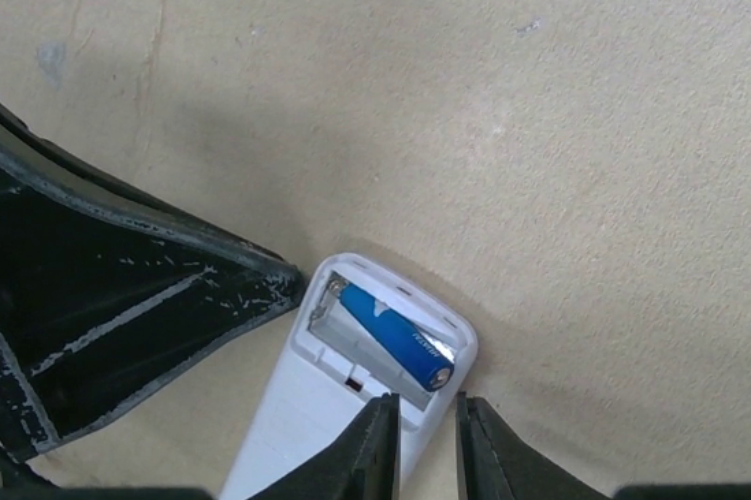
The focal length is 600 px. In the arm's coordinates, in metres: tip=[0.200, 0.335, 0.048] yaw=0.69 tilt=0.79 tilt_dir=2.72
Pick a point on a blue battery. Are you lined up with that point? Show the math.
Blue battery: pixel (394, 331)
Where the gripper would land, going straight down: (462, 381)
Error right in the image ≈ -0.018 m
Error up in the image ≈ 0.014 m
Image right, in the arm's axes = (cos(yaw), sin(yaw)) = (cos(0.69), sin(0.69)) = (0.771, 0.637)
Image up, in the arm's axes = (-sin(yaw), cos(yaw)) = (-0.637, 0.771)
Move = error right × image right + error up × image up = -0.018 × (0.771, 0.637) + 0.014 × (-0.637, 0.771) = (-0.023, -0.001) m
Target = tip + move = (0.200, 0.335) + (-0.023, -0.001) = (0.177, 0.334) m
Length of the move = √((-0.023)² + (-0.001)²) = 0.023 m
Lined up (within 0.02 m)? 0.023 ≥ 0.02, so no
